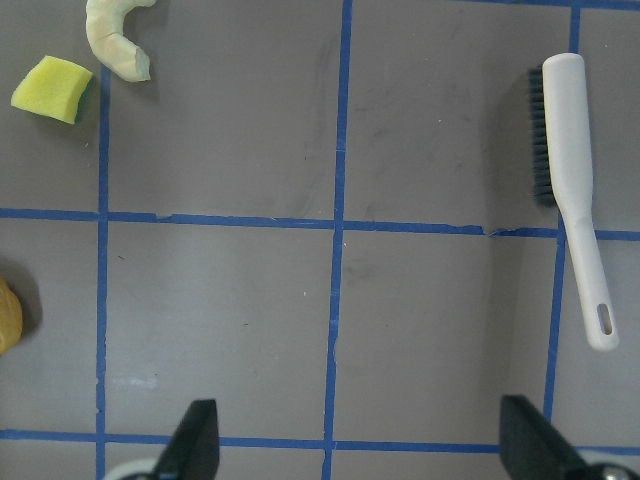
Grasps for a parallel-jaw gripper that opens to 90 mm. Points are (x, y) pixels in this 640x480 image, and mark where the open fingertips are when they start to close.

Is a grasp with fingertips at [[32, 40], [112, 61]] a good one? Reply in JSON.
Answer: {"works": false, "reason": "misses"}

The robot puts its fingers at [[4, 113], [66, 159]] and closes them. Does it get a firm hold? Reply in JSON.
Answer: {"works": false, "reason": "misses"}

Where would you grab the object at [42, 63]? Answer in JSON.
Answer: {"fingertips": [[54, 126], [77, 59]]}

